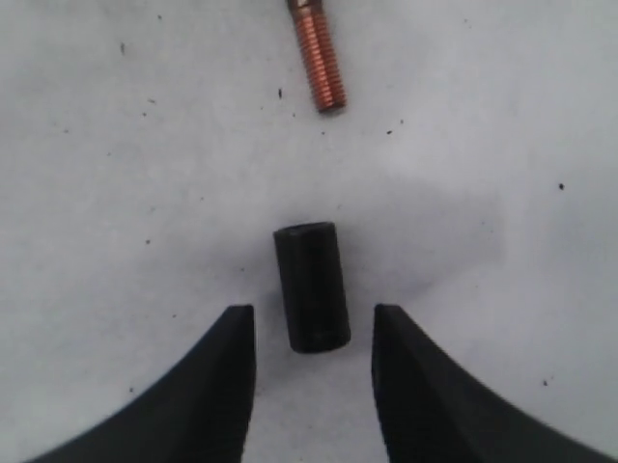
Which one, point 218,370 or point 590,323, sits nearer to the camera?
point 218,370

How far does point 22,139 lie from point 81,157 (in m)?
0.01

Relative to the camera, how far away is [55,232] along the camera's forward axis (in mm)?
124

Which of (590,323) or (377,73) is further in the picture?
(590,323)

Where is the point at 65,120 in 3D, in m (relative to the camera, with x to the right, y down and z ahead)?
(-0.063, -0.024, 0.124)

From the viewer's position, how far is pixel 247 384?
0.347 ft

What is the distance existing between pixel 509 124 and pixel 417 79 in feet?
0.12

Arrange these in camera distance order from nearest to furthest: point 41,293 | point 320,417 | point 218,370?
point 218,370 < point 41,293 < point 320,417

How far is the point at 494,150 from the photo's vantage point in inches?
6.26

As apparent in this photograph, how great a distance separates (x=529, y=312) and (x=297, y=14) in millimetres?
122

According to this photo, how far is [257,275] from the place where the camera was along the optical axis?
13.8 cm

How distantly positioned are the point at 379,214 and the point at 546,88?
75 mm

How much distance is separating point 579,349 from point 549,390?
1.8 cm

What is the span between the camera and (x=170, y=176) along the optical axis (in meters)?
0.13

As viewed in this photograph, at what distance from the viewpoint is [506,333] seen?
0.16 metres

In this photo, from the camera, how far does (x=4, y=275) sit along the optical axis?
12.1 cm

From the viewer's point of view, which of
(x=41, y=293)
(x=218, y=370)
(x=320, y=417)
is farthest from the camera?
(x=320, y=417)

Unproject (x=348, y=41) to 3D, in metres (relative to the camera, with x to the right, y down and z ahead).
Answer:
(0.012, -0.051, 0.145)

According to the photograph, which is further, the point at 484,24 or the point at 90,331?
the point at 484,24

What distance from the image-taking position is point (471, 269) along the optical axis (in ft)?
0.52

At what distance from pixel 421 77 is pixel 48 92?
4.20 inches

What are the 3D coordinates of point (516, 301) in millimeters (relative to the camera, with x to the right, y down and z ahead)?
(70, 31, 162)

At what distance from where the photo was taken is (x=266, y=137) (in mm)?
139
